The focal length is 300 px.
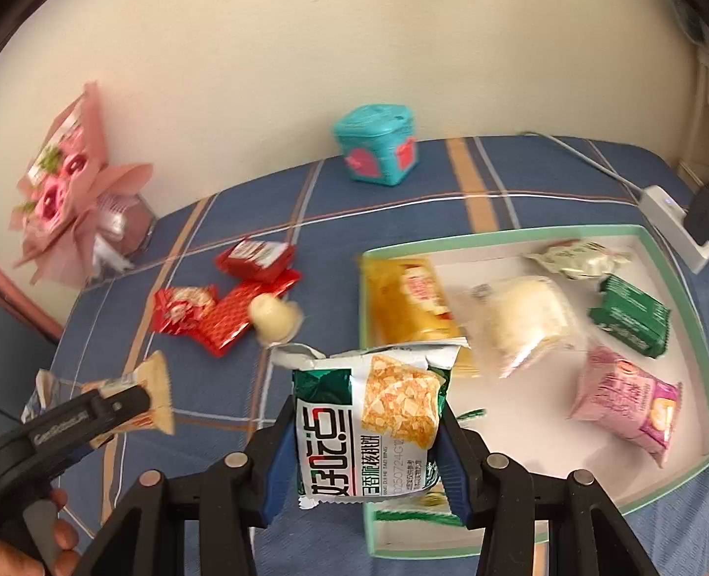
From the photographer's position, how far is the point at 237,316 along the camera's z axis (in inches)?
10.92

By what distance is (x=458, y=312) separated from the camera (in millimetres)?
201

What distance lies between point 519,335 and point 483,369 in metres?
0.040

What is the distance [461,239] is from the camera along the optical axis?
0.799 feet

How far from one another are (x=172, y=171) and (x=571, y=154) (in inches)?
25.86

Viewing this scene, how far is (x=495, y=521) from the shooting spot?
0.046m

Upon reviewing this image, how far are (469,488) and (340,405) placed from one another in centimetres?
4.8

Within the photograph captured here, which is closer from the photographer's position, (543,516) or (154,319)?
(543,516)

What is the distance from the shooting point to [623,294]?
0.555 feet

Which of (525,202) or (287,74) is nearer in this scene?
(525,202)

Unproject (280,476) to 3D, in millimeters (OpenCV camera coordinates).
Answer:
(-22, 54, 74)

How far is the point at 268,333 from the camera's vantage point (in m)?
0.260

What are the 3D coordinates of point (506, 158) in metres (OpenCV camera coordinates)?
(0.198, -0.178, 0.340)

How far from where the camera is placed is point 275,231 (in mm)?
362

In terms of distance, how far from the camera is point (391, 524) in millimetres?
153

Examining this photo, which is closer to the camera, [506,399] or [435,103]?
[506,399]

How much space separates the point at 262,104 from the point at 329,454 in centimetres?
45.7

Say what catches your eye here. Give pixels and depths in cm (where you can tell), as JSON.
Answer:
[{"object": "orange pack", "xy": [414, 299], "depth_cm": 19.3}, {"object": "dark green pack", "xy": [631, 316]}, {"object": "whitish pack", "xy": [579, 260], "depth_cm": 18.9}, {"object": "green-rimmed tray", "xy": [692, 321]}, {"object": "green-and-white pastry pack", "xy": [370, 425], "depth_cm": 9.1}, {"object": "clear-wrapped pale cake", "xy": [523, 316]}]
